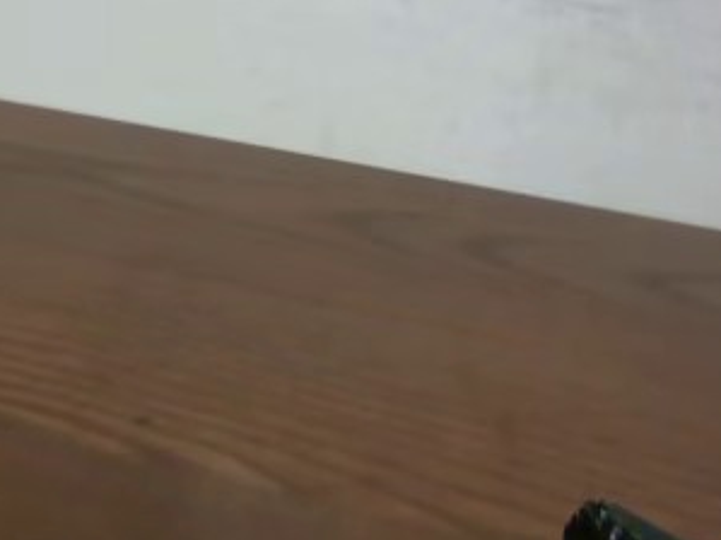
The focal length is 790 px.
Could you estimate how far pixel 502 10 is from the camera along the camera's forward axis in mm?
563

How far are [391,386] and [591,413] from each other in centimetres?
9.9

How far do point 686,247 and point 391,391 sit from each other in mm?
306

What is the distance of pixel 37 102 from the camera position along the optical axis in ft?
1.995

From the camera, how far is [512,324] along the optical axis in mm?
464

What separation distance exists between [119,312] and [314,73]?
27.0 centimetres

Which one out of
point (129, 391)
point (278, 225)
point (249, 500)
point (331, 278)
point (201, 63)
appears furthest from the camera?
point (201, 63)

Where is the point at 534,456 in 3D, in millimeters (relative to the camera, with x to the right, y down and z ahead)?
(76, 84, 372)

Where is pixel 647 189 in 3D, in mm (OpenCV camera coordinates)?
(207, -60, 622)

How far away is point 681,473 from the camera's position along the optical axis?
382mm

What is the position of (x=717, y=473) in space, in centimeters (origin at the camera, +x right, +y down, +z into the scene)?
(15.9, 9.3, 38.8)

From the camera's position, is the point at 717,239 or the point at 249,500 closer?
the point at 249,500

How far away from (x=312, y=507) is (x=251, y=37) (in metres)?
0.379

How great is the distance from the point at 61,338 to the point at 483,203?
33.7cm

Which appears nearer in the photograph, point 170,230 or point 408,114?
point 170,230

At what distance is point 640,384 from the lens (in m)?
0.439

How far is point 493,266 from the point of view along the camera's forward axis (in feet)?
1.703

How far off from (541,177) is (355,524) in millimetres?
377

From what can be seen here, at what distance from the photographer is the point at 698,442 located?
0.407 meters

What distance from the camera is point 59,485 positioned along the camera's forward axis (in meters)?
0.294

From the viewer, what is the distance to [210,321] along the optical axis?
40.7 centimetres

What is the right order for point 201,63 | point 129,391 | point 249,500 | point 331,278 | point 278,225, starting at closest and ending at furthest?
point 249,500 < point 129,391 < point 331,278 < point 278,225 < point 201,63

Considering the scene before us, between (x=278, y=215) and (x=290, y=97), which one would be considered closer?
(x=278, y=215)
